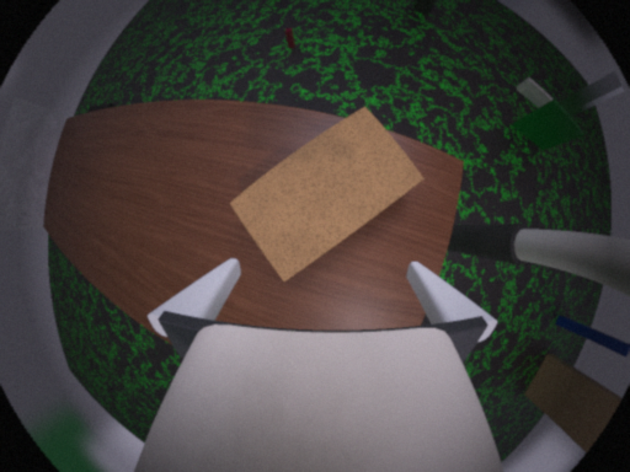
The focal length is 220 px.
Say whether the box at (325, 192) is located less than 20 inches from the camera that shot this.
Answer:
yes
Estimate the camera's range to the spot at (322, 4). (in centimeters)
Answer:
about 122.2 centimeters
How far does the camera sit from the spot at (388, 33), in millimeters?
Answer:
about 1201 millimeters
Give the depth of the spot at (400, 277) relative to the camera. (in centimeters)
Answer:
about 35.3 centimeters
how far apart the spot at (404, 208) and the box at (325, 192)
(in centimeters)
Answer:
about 15.6 centimeters
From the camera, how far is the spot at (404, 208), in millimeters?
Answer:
about 349 millimeters
